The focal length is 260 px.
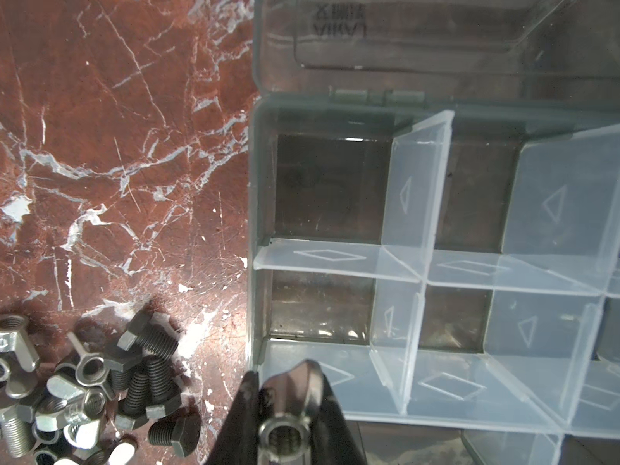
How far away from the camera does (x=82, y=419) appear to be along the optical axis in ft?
0.52

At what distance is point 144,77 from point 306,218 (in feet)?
0.41

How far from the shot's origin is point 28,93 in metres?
0.14

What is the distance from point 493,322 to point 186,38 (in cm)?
24.4

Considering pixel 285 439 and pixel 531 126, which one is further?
pixel 531 126

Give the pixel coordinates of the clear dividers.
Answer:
(417, 181)

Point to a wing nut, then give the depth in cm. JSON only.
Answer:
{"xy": [283, 437], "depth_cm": 7.2}

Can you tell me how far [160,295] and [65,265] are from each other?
6.8 cm

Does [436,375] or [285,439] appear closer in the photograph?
[285,439]

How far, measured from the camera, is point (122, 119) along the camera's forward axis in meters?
0.15

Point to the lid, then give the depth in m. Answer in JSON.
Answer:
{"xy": [422, 40], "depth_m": 0.151}

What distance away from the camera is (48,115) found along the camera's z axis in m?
0.14

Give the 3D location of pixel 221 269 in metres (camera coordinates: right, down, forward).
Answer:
(-0.059, 0.023, 0.168)

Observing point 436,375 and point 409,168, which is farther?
point 436,375

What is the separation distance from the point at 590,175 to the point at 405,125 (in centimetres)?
7.9

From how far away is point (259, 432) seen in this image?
2.55 inches

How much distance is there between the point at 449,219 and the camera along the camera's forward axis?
6.68 inches

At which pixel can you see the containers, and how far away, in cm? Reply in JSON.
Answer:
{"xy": [325, 193], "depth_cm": 16.0}

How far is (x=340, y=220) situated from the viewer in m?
0.16

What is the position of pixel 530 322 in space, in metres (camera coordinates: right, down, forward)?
(0.115, 0.044, 0.151)

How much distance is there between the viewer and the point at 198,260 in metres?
0.17
